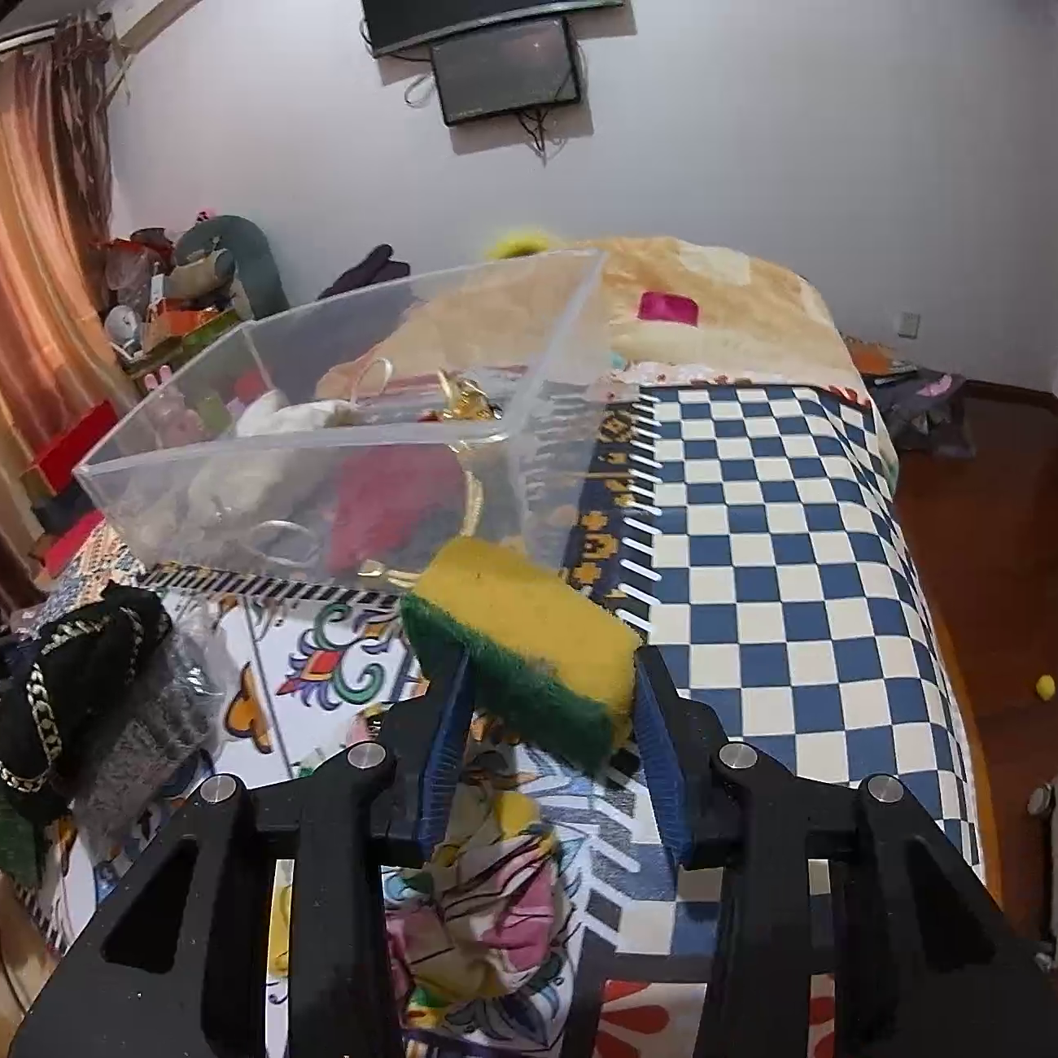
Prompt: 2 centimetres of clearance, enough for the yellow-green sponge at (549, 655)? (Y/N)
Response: N

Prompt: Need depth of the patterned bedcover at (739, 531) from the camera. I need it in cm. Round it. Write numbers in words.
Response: Seventeen centimetres

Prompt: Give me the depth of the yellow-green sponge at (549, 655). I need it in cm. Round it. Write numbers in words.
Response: Eleven centimetres

